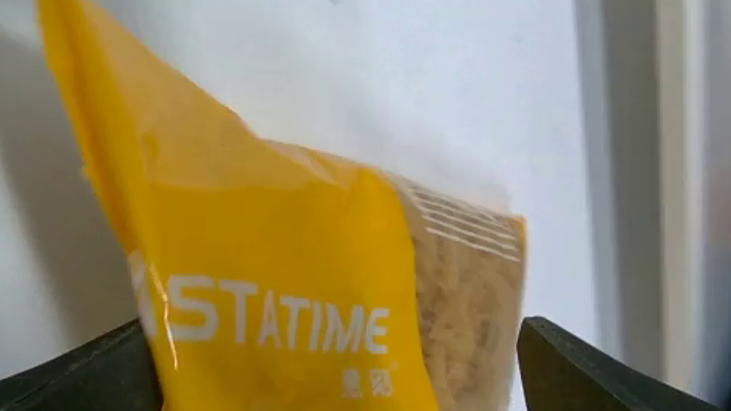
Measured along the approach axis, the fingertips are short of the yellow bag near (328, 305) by 2.0 cm.
